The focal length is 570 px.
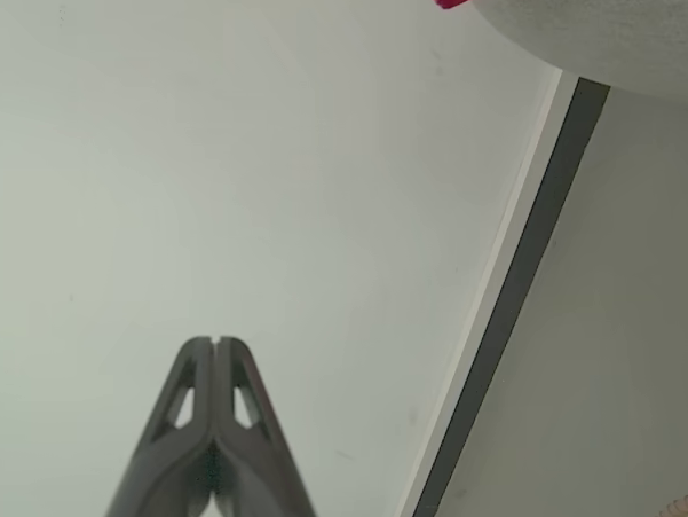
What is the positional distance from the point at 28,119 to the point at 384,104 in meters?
0.39

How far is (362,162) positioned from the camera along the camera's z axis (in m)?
0.69

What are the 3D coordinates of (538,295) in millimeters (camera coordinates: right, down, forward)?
(252, 51, 812)

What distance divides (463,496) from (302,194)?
564 millimetres

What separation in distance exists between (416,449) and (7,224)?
0.69 m

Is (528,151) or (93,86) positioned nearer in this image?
(93,86)

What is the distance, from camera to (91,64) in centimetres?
56.0

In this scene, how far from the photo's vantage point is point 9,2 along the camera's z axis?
516 mm

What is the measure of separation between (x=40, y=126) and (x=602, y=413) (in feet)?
2.31

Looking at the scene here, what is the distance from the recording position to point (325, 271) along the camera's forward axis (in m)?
0.73

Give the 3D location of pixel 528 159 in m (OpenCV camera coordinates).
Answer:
(0.212, -0.115, 0.740)

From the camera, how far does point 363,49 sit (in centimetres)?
63.6

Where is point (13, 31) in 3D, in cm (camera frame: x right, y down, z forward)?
(-32.9, -23.2, 52.6)

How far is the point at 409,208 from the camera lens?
0.73m

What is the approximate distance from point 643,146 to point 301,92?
369 millimetres

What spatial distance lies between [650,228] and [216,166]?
466mm

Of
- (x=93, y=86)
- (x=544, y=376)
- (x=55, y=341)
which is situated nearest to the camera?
(x=93, y=86)

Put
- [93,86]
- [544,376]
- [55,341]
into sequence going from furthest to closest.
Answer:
[544,376], [55,341], [93,86]

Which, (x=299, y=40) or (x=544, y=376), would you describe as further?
(x=544, y=376)

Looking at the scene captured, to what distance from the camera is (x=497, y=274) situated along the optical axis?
791 mm

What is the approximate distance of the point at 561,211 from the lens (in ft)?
2.58

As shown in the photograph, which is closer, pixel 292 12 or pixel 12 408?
pixel 292 12

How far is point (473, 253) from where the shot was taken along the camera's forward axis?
30.75 inches
